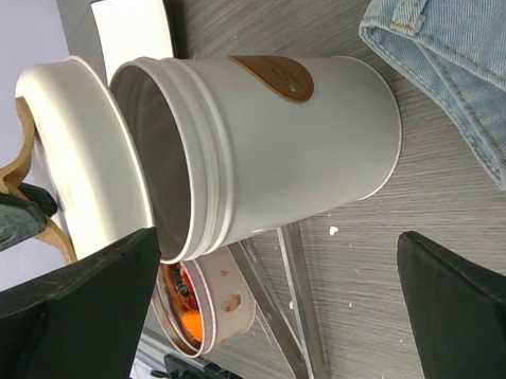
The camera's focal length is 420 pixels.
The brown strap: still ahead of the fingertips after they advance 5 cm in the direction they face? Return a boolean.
false

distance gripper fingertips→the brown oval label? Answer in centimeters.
10.8

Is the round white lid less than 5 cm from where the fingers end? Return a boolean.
false

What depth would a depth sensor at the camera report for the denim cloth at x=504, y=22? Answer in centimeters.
18.3

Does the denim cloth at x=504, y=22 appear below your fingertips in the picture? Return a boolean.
false

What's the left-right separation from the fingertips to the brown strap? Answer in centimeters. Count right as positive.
-11.3

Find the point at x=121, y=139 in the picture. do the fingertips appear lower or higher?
lower

